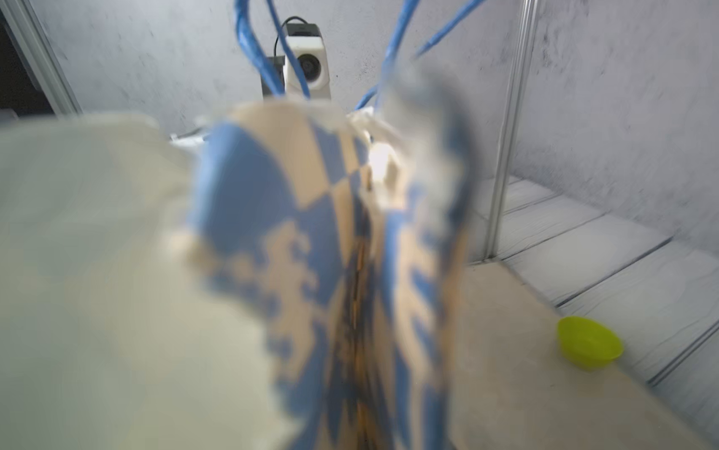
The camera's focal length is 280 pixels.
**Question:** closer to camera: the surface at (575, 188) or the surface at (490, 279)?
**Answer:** surface at (575, 188)

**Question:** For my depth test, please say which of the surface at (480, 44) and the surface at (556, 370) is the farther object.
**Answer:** surface at (480, 44)

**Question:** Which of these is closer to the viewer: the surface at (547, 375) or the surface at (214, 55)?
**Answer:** surface at (547, 375)

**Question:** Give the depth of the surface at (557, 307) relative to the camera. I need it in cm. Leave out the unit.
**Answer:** 66.7

